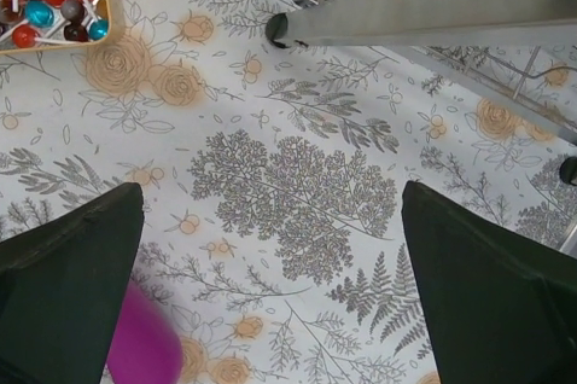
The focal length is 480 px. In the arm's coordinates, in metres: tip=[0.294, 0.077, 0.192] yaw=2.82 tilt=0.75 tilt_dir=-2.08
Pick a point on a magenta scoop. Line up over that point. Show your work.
Magenta scoop: at (145, 360)
Spot straight below the gripper: (231, 123)
Offset right in the picture ≈ -0.057 m
Offset up in the picture ≈ -0.139 m
Picture right, in the arm's axes = (cos(yaw), sin(yaw)) = (cos(2.82), sin(2.82)) = (-0.949, 0.316)
Picture up, in the arm's axes = (-sin(yaw), cos(yaw)) = (-0.316, -0.949)
Move = offset right × picture right + offset up × picture up = -0.057 × (-0.949, 0.316) + (-0.139) × (-0.316, -0.949) = (0.098, 0.114) m
Target = tip + move = (0.294, 0.077) + (0.098, 0.114) = (0.392, 0.191) m
Length of the move = √(0.098² + 0.114²) = 0.150 m
Lined up before the move (within 0.02 m)? 0.150 ≥ 0.02, so no
